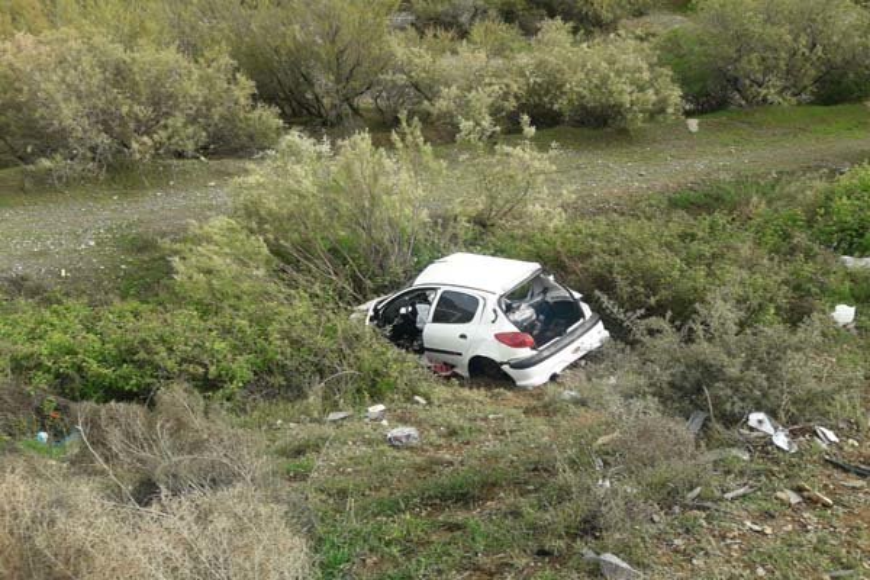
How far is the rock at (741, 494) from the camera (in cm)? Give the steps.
Edges: (722, 498), (755, 488)
Real size ≈ 24.7 cm
Size in the image = √((755 - 722)² + (498 - 488)²) = 34 px
Focal length ≈ 840 px
Distance from the camera = focal length · real size / size in the image = 840 · 24.7 / 34 = 610.2 cm
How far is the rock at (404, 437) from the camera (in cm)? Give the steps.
Edges: (385, 437), (419, 434)
Real size ≈ 32.1 cm
Size in the image = √((419 - 385)² + (437 - 434)²) = 34 px
Distance from the camera = focal length · real size / size in the image = 840 · 32.1 / 34 = 793.1 cm
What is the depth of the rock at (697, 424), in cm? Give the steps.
Edges: (702, 410), (691, 433)
Real size ≈ 20.6 cm
Size in the image = √((702 - 691)² + (433 - 410)²) = 25 px
Distance from the camera = focal length · real size / size in the image = 840 · 20.6 / 25 = 692.2 cm
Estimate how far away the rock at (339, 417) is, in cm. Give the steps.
Edges: (326, 418), (352, 414)
Real size ≈ 28.4 cm
Size in the image = √((352 - 326)² + (418 - 414)²) = 26 px
Distance from the camera = focal length · real size / size in the image = 840 · 28.4 / 26 = 917.5 cm
